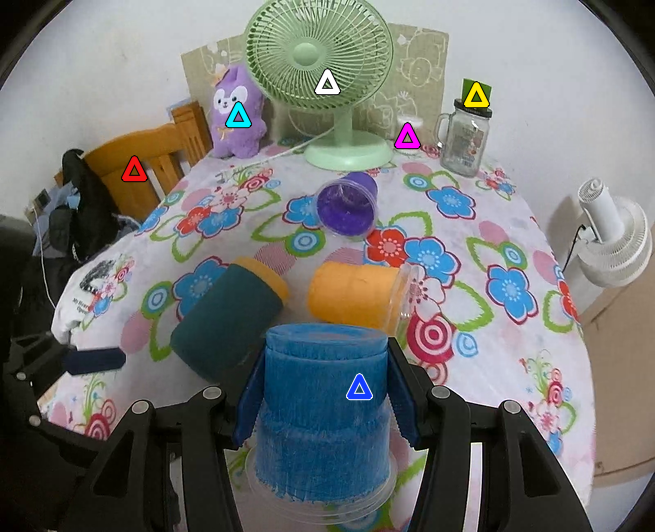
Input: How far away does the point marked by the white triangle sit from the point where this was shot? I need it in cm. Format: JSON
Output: {"value_cm": 26.4}
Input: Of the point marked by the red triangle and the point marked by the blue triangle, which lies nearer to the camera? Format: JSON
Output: {"value": "point marked by the blue triangle"}
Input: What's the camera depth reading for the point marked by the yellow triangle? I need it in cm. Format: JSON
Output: {"value_cm": 27.7}
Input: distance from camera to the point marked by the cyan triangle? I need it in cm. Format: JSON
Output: {"value_cm": 41.3}
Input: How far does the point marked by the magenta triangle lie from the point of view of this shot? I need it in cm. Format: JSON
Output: {"value_cm": 41.9}
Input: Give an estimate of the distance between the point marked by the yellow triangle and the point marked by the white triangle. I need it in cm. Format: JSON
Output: {"value_cm": 25.4}
